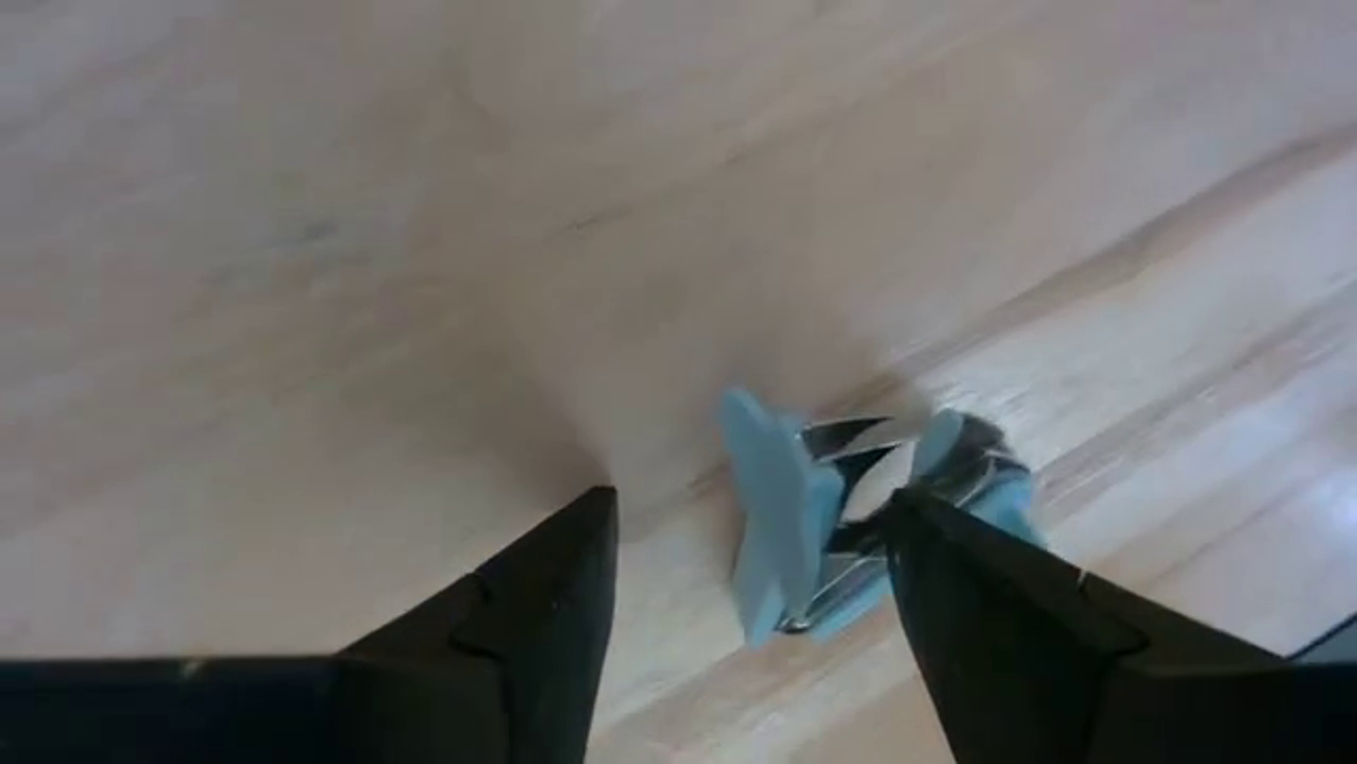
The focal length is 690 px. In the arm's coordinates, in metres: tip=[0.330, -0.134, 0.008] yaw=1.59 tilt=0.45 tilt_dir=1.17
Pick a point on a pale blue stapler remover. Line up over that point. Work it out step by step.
Pale blue stapler remover: pixel (796, 529)
Going straight down, the gripper lands at: (732, 489)
Offset right in the picture ≈ 0.006 m
Offset up in the picture ≈ -0.002 m
Picture right, in the arm's axes = (cos(yaw), sin(yaw)) = (cos(1.59), sin(1.59)) = (-0.019, 1.000)
Picture up, in the arm's axes = (-sin(yaw), cos(yaw)) = (-1.000, -0.019)
Move = offset right × picture right + offset up × picture up = 0.006 × (-0.019, 1.000) + (-0.002) × (-1.000, -0.019) = (0.002, 0.006) m
Target = tip + move = (0.330, -0.134) + (0.002, 0.006) = (0.332, -0.128) m
Length of the move = √(0.002² + 0.006²) = 0.006 m
Already lined up (within 0.02 m)? 0.006 < 0.02, so yes
